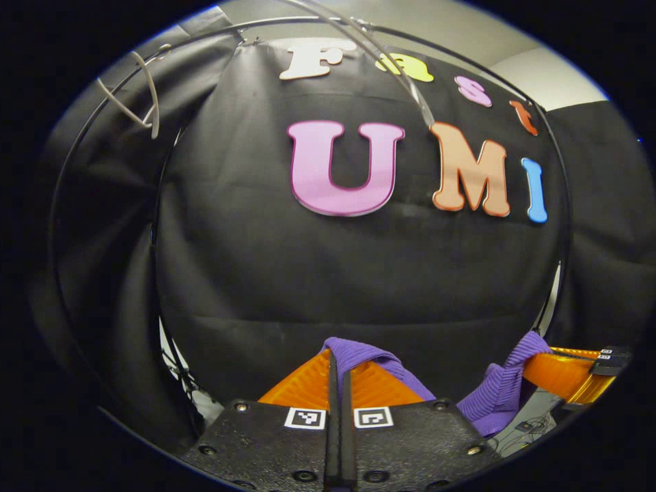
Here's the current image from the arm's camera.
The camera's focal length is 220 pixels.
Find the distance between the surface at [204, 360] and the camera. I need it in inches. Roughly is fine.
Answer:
roughly 18 inches
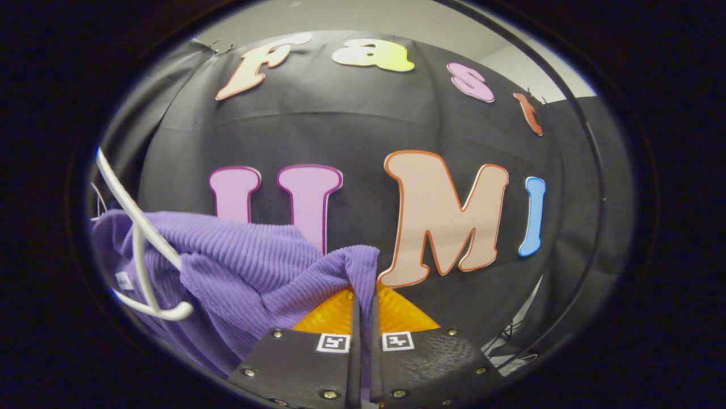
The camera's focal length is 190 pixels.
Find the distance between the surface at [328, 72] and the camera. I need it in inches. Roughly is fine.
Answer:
roughly 13 inches
